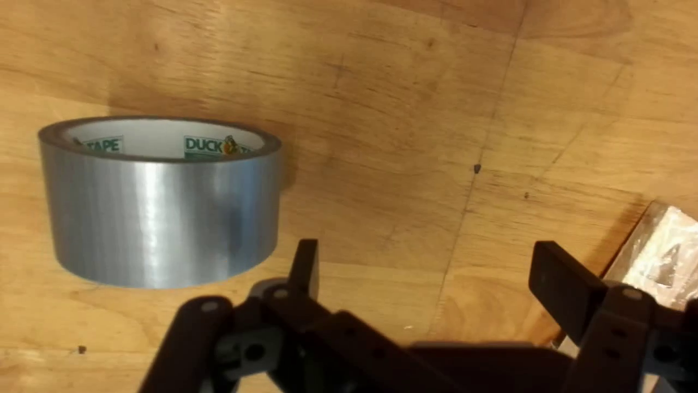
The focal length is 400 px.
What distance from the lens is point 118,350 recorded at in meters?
0.252

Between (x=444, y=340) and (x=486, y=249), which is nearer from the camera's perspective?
(x=486, y=249)

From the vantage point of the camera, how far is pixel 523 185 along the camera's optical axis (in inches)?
10.32

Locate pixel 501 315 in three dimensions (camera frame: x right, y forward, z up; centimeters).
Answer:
(11.3, 29.9, -8.7)

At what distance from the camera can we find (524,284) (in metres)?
0.292

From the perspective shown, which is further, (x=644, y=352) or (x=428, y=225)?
(x=428, y=225)

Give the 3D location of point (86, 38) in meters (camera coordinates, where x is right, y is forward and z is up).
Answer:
(-0.125, 0.190, 0.076)

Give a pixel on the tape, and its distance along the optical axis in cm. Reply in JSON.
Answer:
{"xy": [163, 218], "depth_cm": 13.2}

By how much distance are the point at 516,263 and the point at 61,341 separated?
29.8 cm

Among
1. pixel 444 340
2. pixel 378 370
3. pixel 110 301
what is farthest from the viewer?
pixel 444 340

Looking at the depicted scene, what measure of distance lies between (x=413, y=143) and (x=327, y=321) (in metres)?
0.162

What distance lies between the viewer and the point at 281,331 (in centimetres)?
10.6

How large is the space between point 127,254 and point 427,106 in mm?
170

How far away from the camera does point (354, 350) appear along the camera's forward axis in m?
0.085

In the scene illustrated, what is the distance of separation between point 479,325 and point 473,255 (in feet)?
0.199

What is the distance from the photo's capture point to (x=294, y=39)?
0.207 m

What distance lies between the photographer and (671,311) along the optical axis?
0.115 m

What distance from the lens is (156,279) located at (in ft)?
0.455
